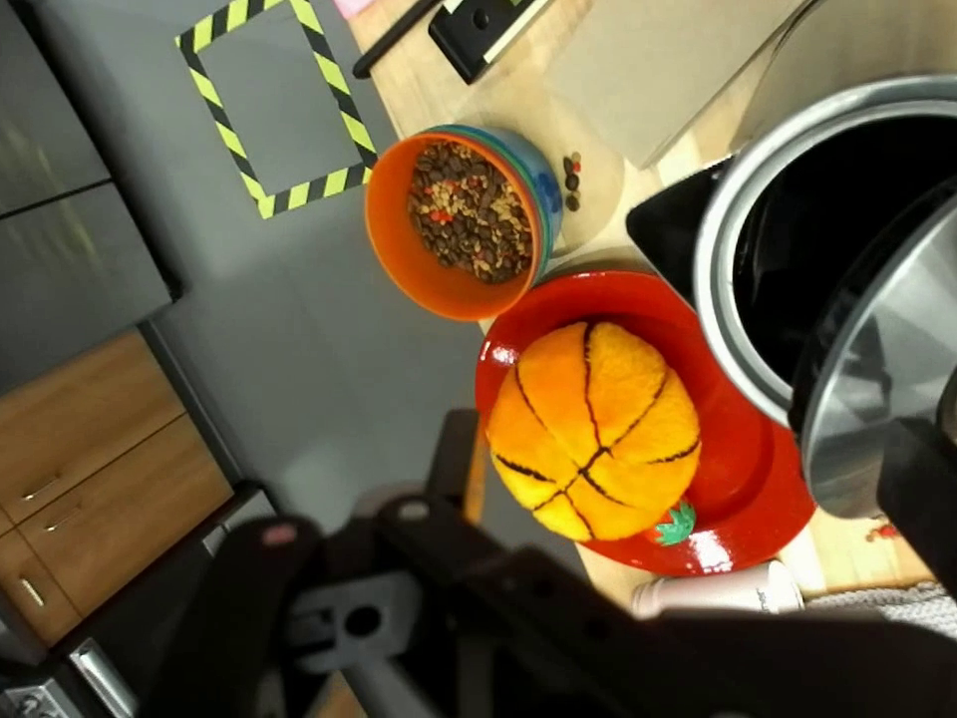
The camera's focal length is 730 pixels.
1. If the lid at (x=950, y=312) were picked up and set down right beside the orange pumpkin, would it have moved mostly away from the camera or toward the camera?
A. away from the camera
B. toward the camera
A.
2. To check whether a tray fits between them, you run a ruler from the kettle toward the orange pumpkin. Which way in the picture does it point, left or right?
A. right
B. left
B.
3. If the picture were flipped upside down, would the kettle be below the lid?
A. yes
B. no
A.
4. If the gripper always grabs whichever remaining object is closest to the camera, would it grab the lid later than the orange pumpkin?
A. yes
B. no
B.
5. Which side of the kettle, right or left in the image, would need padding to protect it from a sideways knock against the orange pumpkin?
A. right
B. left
B.
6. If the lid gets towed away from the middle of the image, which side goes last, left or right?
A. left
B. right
A.
